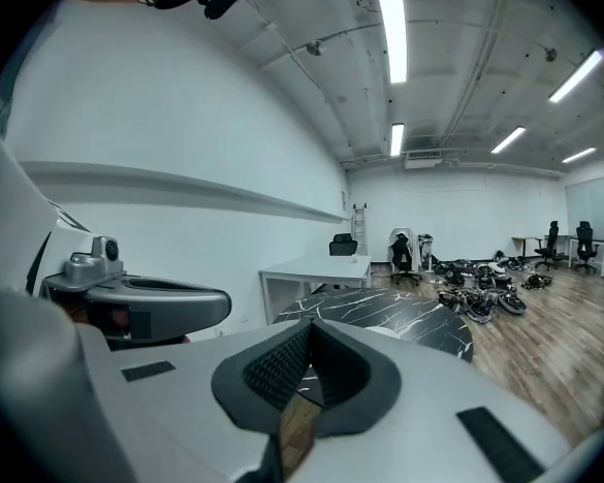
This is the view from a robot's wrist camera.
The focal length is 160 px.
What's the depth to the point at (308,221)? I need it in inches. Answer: 95.5 inches
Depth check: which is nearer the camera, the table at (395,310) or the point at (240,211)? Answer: the table at (395,310)
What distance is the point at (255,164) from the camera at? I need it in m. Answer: 1.272 metres
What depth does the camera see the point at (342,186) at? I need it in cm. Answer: 380.7 centimetres
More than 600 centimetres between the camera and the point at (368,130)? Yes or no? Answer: no
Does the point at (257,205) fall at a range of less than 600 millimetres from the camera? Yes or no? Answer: no
